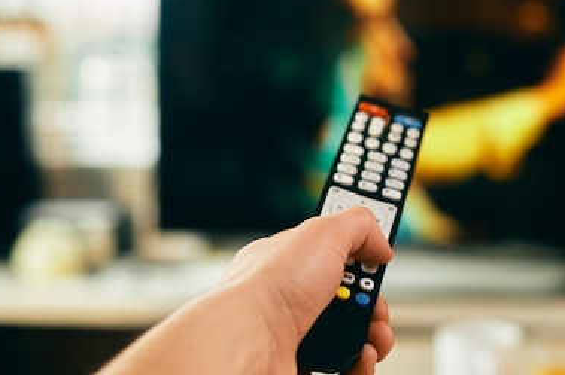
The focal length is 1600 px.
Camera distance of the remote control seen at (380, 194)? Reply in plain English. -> Estimated at 3.5 feet.
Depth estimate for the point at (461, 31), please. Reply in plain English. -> I'd say 7.1 feet.
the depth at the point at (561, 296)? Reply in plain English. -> Looks like 6.9 feet.
